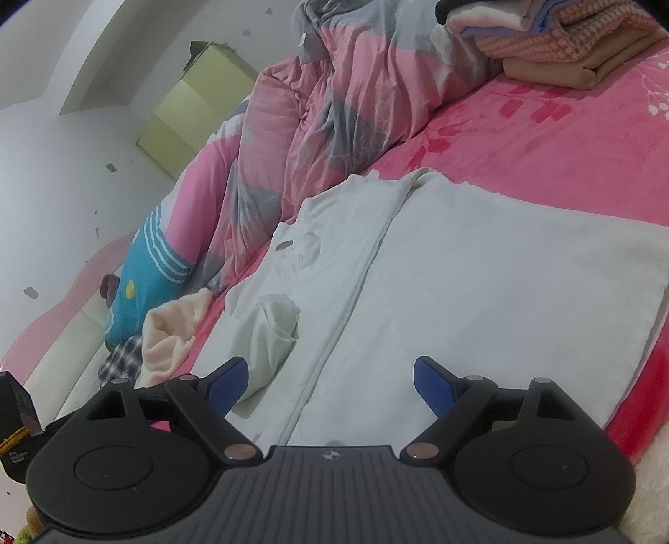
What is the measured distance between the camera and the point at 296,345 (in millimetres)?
273

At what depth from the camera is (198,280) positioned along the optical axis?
2.683ft

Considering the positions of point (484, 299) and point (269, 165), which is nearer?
point (484, 299)

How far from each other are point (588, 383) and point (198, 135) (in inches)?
97.18

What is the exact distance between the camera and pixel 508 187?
0.701ft

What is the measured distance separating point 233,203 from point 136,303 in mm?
429

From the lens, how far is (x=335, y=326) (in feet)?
0.803

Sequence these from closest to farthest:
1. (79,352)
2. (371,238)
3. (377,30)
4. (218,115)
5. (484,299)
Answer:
(484,299) → (371,238) → (377,30) → (79,352) → (218,115)

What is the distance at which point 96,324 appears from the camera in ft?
3.709

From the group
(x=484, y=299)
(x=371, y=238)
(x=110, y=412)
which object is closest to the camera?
(x=110, y=412)

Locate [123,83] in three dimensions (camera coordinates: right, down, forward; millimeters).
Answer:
(-1968, -1935, 2008)

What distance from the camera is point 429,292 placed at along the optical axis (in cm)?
19.3

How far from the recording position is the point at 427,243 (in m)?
0.236

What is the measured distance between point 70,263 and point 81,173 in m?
0.752

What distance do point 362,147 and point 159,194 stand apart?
2.044 metres

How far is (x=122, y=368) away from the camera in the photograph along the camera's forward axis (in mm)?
753

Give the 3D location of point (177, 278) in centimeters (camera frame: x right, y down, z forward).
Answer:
(-42.2, -2.6, 78.7)

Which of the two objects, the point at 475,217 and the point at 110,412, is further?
the point at 475,217

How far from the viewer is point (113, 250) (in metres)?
1.447

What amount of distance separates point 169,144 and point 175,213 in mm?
1741

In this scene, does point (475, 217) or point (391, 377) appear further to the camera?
point (475, 217)

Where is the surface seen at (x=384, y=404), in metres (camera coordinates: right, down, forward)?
(0.028, 0.061, 0.156)

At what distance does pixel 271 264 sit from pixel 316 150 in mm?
248
